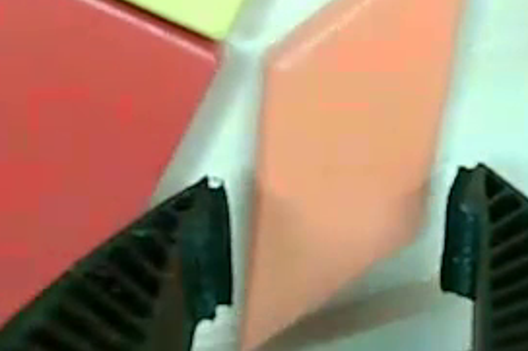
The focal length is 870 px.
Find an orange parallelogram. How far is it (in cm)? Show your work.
Position in the image: (358, 105)
Edges: (258, 108), (438, 143)
Size in pixels = √((438 - 258)² + (143 - 108)²) = 183 px
True size ≈ 2.9 cm
Distance from the camera = focal length · true size / size in pixels = 870 · 2.9 / 183 = 13.8 cm
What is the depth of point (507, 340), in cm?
9.5
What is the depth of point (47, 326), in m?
0.097
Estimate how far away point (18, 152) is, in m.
0.131
